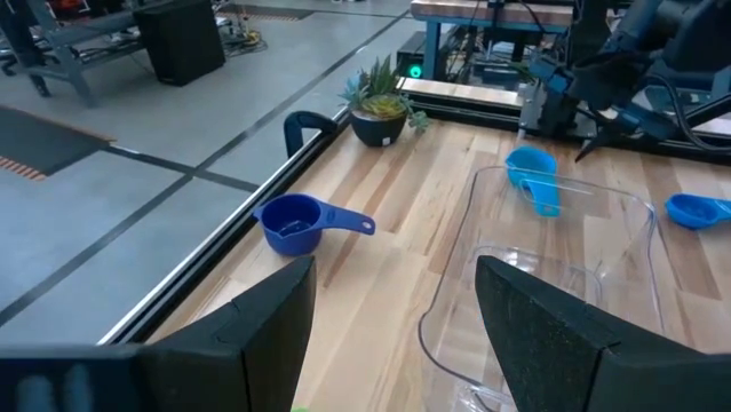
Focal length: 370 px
Query: What depth would a depth sensor at the camera report for point column 339, row 309? Use a full sentence.
Result: Point column 339, row 309 has a depth from the camera of 1.3 ft.
Query: Which is at less depth: point column 44, row 270 or point column 374, row 109? Use a full sentence.
Result: In the comparison between point column 44, row 270 and point column 374, row 109, the closer to the camera is point column 374, row 109.
Query: Check whether the distance from the camera to point column 87, row 119 is below 20 ft. Return a boolean.
Result: True
Query: Estimate how far point column 469, row 94 lies from point column 87, row 119 in the physical scene. Use a full sentence.
Result: The direct distance between point column 87, row 119 and point column 469, row 94 works out to 10.3 ft.
Query: Tell me the distance between the camera and point column 469, row 94. Tell me briefly.
Result: The depth at point column 469, row 94 is 2.6 ft.
